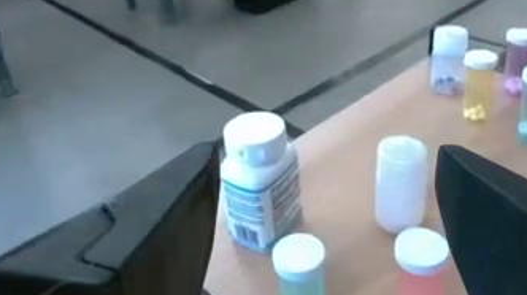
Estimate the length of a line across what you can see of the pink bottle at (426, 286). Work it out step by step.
Physical span ≈ 2.2 cm
Edges: (399, 286), (443, 286)
Span in pixels = 443 - 399 = 44 px
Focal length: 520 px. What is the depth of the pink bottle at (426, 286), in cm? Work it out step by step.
Depth = focal length * physical span / span in pixels = 520 * 2.2 / 44 = 26.0 cm
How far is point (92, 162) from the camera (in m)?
2.156
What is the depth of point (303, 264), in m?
0.251
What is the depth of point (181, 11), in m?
3.772
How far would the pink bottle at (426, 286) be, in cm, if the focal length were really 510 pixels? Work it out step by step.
Depth = focal length * physical span / span in pixels = 510 * 2.2 / 44 = 25.5 cm
